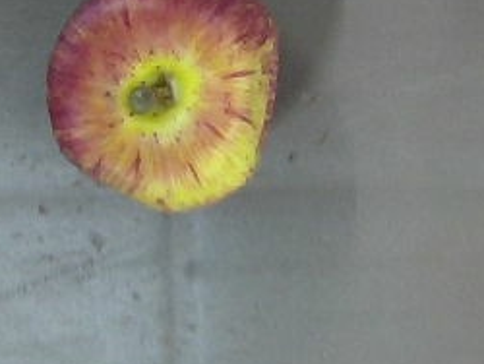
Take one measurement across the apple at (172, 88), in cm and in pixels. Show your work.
Physical size ~ 6.1 cm
Edges: (53, 54), (270, 117)
Apparent size = sqrt((270 - 53)**2 + (117 - 54)**2) = 226 px
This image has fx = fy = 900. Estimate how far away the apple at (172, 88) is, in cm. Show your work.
Depth = focal length * physical size / apparent size = 900 * 6.1 / 226 = 24.3 cm
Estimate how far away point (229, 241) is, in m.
0.31
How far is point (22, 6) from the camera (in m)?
0.30
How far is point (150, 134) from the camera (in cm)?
24.3
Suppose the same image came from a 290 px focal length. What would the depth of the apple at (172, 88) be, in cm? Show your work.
Depth = focal length * physical size / apparent size = 290 * 6.1 / 226 = 7.8 cm
